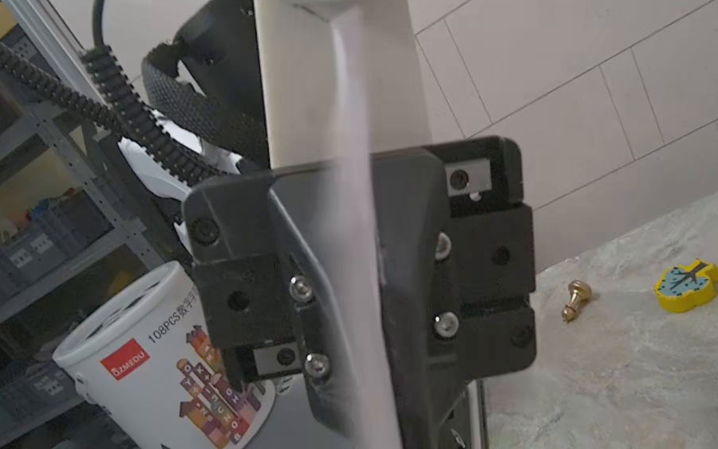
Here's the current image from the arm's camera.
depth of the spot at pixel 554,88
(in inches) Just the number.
25.0
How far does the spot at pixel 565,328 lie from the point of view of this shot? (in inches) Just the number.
21.3
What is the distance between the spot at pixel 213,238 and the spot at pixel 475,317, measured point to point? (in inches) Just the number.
3.0
